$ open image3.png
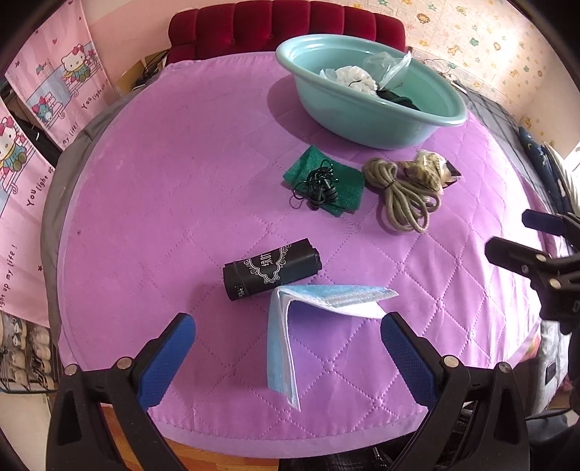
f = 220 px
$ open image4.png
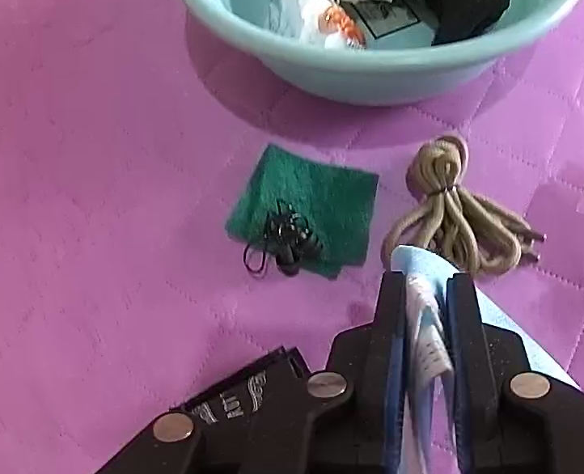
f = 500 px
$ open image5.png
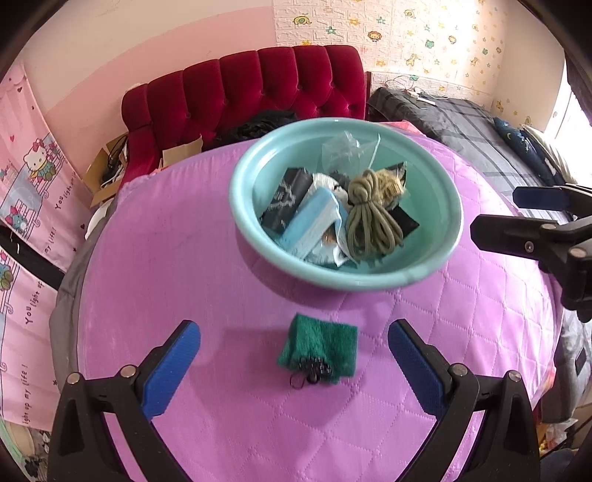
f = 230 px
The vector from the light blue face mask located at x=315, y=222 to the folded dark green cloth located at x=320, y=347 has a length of 13.0 centimetres.
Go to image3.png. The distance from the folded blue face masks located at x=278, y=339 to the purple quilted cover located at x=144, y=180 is 23.9 centimetres.
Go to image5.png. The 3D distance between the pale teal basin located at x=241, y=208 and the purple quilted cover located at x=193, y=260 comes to 13.0 centimetres.
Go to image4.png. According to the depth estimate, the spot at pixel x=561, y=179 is 27.7 centimetres from the camera.
